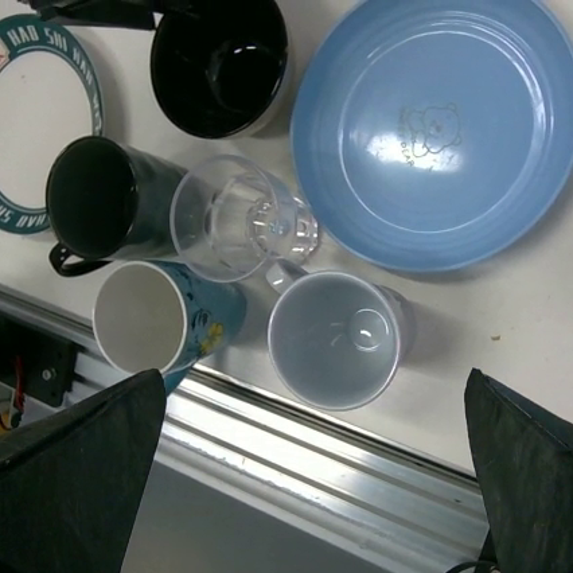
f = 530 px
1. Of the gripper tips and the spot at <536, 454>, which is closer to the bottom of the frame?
the spot at <536, 454>
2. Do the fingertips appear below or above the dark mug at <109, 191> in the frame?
below
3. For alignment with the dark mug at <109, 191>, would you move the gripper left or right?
left
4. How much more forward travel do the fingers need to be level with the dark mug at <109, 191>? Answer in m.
0.270 m
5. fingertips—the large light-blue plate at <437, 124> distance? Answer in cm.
28.9 cm
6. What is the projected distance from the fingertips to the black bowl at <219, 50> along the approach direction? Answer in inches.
13.6 in
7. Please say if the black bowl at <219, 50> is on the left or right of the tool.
left
